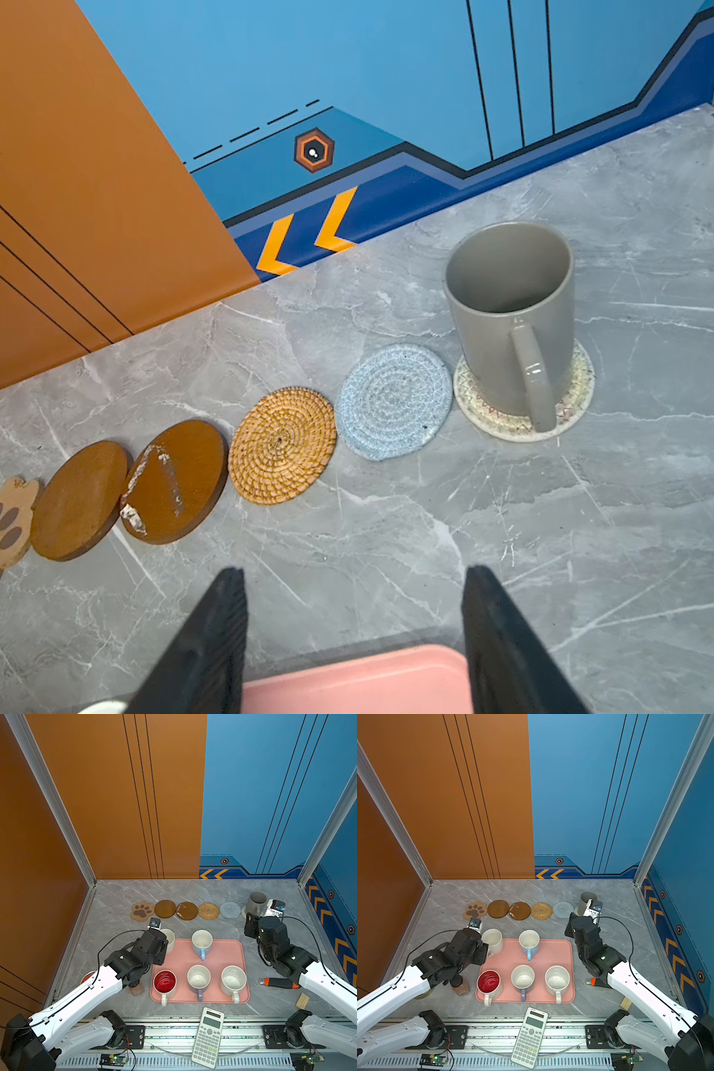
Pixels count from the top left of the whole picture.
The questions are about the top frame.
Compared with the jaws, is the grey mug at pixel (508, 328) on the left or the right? right
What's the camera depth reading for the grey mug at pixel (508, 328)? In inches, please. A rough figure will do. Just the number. 11
